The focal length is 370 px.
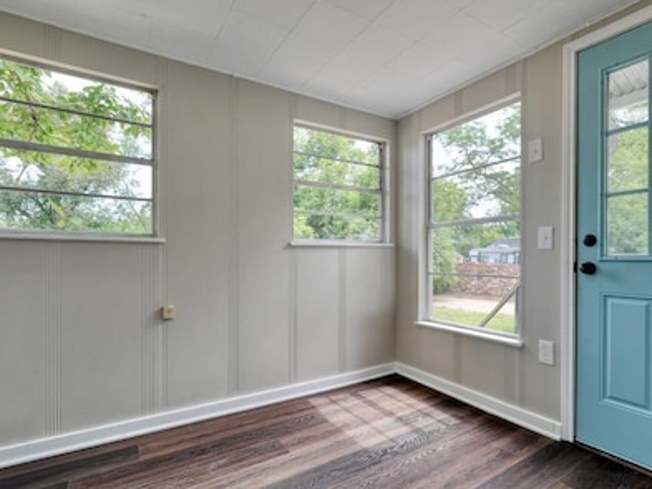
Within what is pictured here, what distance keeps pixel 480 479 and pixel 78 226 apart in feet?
8.08

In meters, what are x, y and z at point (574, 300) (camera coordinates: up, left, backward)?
(-0.31, -1.38, -1.89)

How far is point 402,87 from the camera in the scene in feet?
8.83

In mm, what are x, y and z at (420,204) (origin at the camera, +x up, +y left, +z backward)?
(320, -811, -3013)

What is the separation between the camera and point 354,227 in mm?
3140

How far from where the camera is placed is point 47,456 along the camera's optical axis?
6.78 feet

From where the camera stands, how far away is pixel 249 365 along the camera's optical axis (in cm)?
261

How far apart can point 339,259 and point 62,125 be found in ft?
6.16

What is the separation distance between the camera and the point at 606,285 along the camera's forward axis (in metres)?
1.76

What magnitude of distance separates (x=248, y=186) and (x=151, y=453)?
5.48ft

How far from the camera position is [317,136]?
9.82 ft

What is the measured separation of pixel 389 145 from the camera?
129 inches

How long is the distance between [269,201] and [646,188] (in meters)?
2.19

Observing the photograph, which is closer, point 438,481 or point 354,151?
point 438,481

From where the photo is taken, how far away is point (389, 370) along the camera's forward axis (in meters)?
3.20

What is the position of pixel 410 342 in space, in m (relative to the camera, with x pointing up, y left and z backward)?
(-0.84, -0.75, -3.08)

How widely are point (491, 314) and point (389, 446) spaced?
114cm

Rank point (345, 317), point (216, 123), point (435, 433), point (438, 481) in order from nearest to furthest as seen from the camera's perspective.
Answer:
1. point (438, 481)
2. point (435, 433)
3. point (216, 123)
4. point (345, 317)

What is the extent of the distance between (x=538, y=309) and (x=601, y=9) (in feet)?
5.24

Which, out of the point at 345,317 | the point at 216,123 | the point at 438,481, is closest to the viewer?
the point at 438,481

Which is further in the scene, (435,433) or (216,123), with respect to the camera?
(216,123)

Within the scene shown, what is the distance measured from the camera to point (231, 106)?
102 inches

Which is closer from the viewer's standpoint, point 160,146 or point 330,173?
point 160,146
